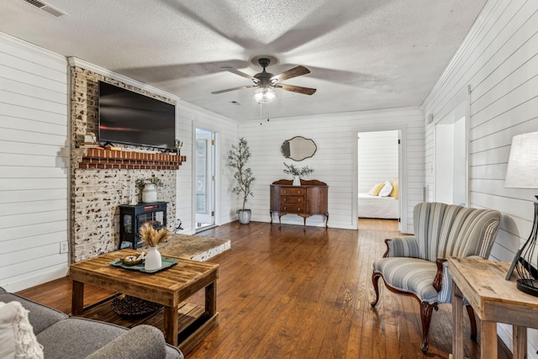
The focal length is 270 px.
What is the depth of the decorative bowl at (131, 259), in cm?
209.4
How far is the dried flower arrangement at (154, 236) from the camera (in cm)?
196.2
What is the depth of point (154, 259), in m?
2.01
